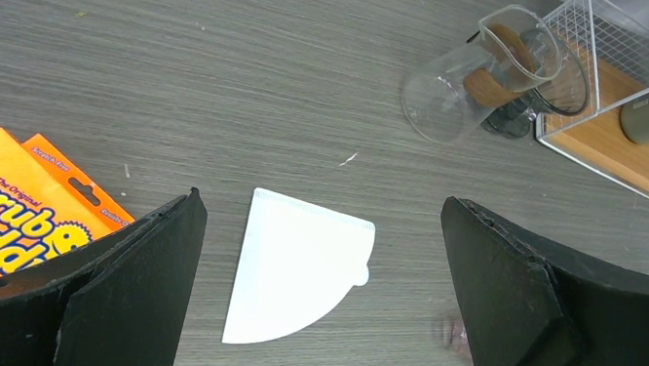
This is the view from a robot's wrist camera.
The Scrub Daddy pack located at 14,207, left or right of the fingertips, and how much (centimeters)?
18.0 centimeters left to line up with the Scrub Daddy pack located at 14,207.
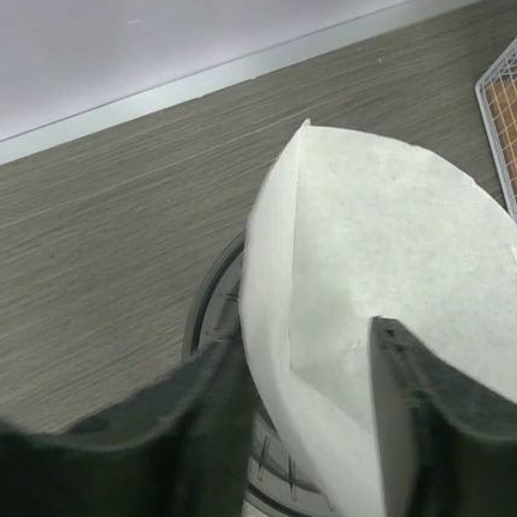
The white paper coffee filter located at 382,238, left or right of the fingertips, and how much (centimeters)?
2.0 centimeters right to line up with the white paper coffee filter located at 382,238.
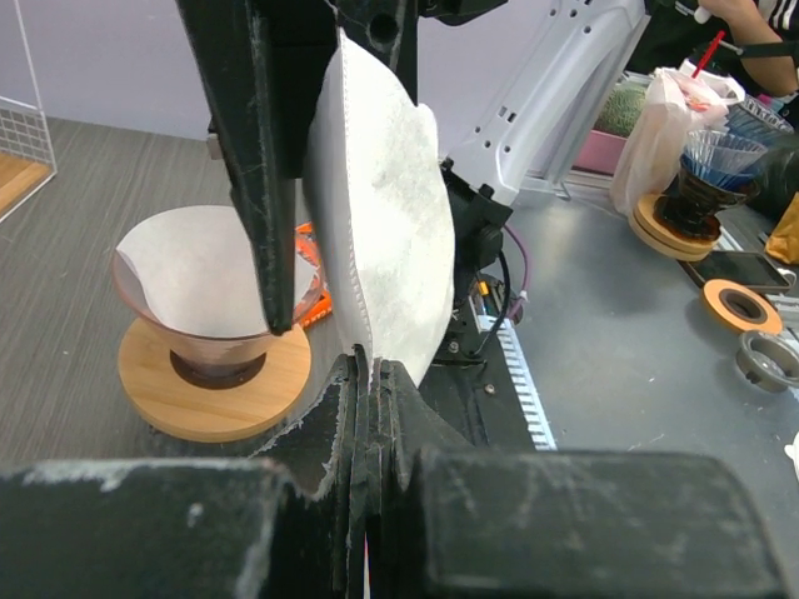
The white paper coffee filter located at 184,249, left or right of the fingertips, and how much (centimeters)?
11.3 centimeters left to line up with the white paper coffee filter located at 184,249.
